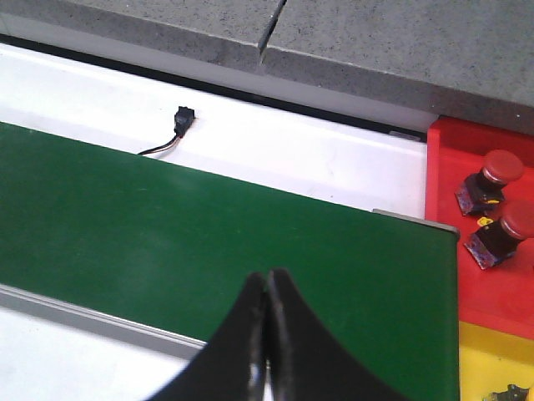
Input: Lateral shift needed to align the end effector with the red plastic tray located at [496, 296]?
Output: 21.8 cm to the right
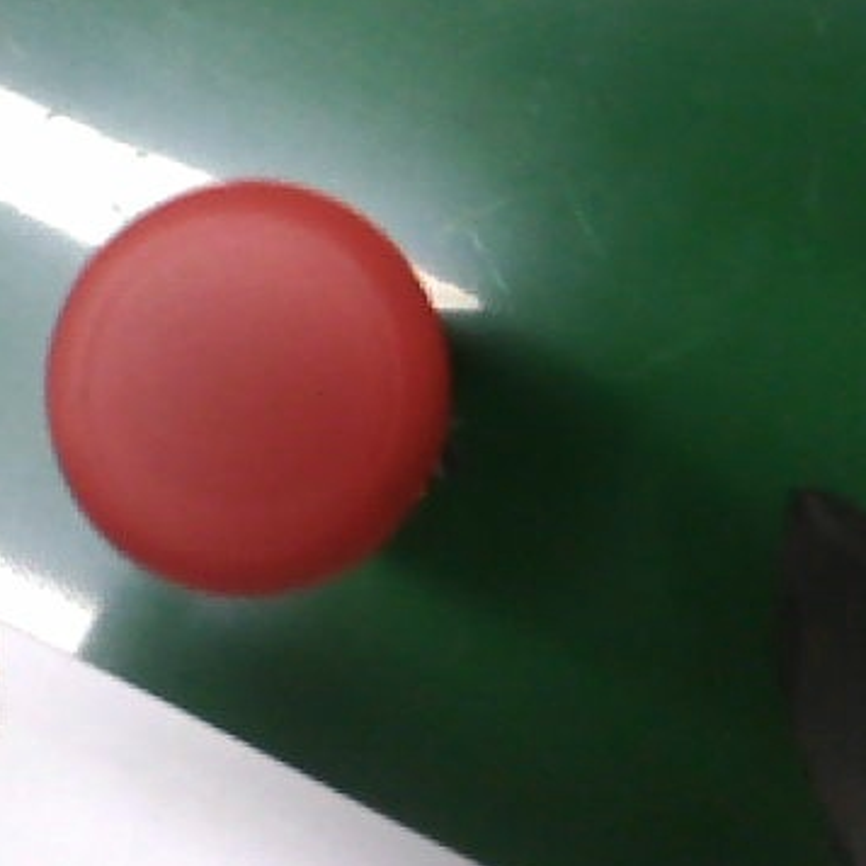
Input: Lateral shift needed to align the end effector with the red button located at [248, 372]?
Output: 1.4 cm to the left
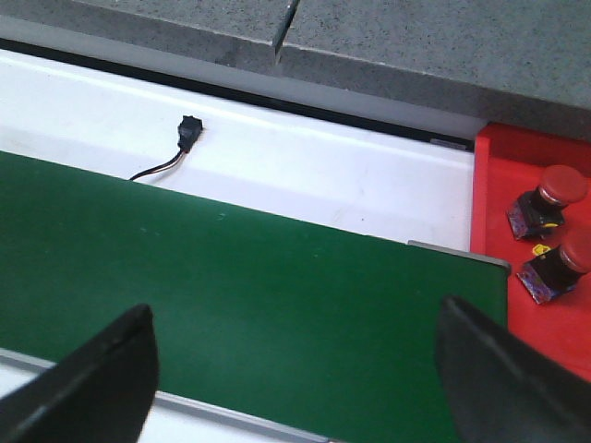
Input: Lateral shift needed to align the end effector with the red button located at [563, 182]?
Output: 21.7 cm to the right
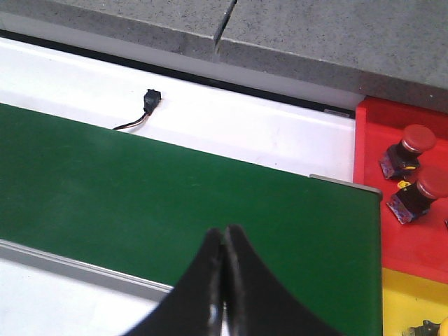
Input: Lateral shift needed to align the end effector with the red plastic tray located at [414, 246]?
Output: 21.7 cm to the right
